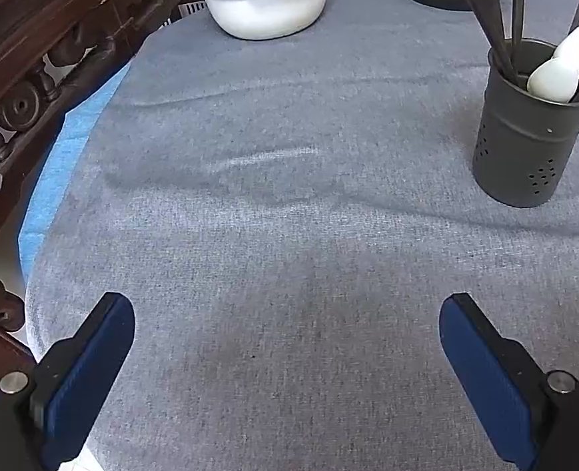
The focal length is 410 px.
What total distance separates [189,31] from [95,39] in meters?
0.135

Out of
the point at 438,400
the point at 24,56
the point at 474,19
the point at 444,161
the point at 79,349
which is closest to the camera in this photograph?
the point at 79,349

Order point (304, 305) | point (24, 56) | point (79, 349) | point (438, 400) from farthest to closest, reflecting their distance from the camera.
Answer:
point (24, 56), point (304, 305), point (438, 400), point (79, 349)

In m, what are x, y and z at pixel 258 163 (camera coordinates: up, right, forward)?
(0.059, -0.025, 0.333)

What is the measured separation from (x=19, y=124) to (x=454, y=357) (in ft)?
1.523

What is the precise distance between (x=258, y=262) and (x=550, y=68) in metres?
0.222

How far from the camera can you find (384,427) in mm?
203

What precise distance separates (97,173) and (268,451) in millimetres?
288

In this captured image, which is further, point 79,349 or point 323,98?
point 323,98

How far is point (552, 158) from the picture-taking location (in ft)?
0.724

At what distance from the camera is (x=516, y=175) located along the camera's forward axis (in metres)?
0.242

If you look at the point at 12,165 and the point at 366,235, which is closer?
the point at 366,235

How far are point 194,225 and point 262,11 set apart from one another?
275 mm

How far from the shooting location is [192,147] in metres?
0.358

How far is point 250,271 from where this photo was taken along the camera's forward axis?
274mm

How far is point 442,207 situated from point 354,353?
12.4cm

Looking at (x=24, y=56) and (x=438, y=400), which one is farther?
(x=24, y=56)

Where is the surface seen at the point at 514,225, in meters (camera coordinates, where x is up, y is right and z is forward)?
(0.003, 0.160, 0.261)

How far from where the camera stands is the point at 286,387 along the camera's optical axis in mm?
225

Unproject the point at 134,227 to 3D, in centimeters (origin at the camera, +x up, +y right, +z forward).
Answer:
(0.4, -12.3, 31.1)

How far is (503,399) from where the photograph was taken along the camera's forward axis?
0.072 metres

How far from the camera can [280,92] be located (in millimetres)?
391

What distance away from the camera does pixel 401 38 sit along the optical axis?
0.425 meters
